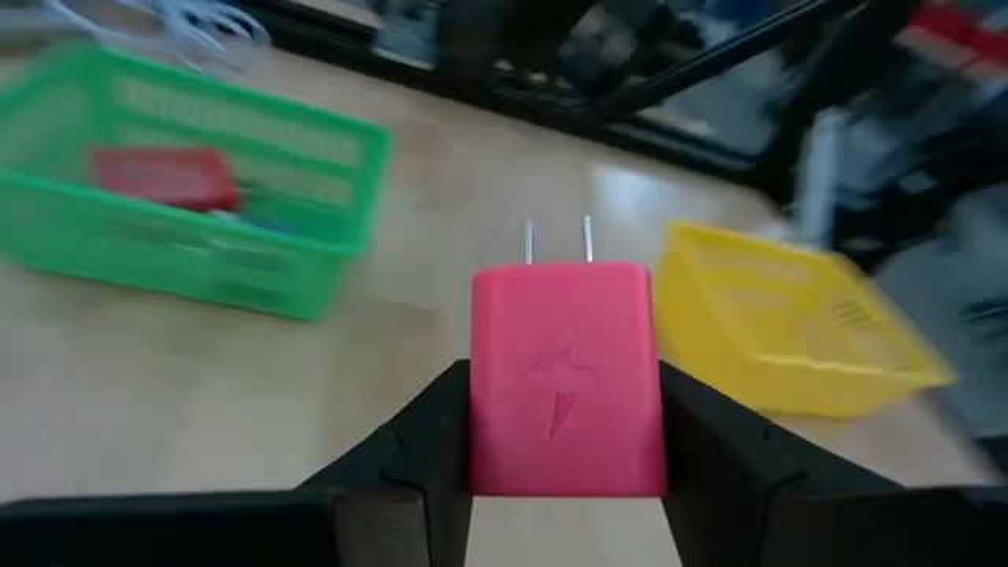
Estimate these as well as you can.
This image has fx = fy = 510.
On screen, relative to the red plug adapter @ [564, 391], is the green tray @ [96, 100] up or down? up
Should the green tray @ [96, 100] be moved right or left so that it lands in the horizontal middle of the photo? right
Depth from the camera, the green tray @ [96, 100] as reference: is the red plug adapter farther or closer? closer
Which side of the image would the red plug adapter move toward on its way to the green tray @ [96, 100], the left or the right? left
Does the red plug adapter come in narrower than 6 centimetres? yes
